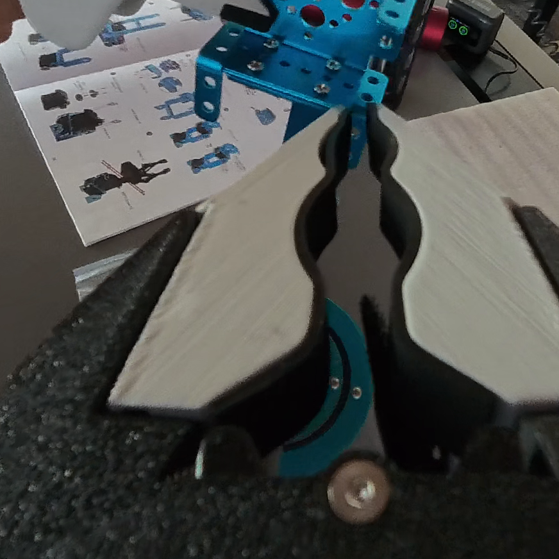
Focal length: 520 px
The camera sees pixel 8,60 at a depth of 22 inches.
Of the pair pixel 164,459 and pixel 49,86, the one farther out is pixel 49,86.
Pixel 557,334 is at a depth of 3 inches.
distance from pixel 557,334 to pixel 8,60 is roughly 25 inches
Between pixel 419,381 and pixel 342,301, the one lying at greater depth is pixel 342,301.
As the crow flies, pixel 164,459 to pixel 49,86 is 23 inches.
